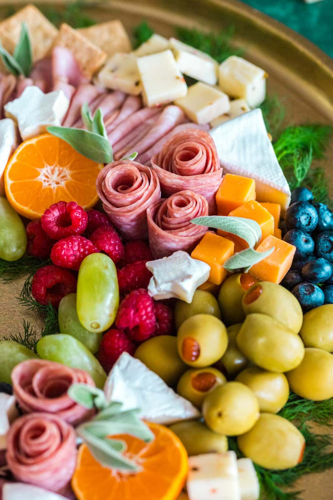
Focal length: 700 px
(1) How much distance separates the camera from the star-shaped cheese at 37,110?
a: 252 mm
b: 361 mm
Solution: b
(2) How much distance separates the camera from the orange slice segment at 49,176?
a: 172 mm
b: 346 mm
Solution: b
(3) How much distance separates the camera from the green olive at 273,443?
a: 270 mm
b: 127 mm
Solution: a
